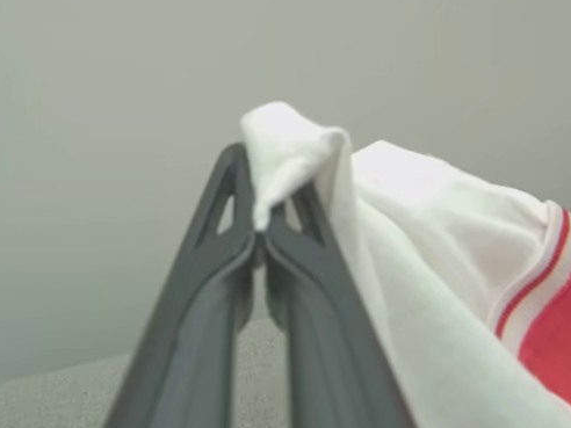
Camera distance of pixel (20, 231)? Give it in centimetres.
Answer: 51.2 centimeters or so.
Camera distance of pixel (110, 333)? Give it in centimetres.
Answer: 60.3 centimeters or so.
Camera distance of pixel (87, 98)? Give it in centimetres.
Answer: 46.1 centimeters or so.
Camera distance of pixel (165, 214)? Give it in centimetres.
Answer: 54.5 centimeters or so.
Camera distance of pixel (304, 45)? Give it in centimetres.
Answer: 50.4 centimeters or so.
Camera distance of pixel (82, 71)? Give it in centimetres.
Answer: 44.9 centimeters or so.
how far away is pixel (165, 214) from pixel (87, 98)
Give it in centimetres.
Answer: Just about 13.8 centimeters.
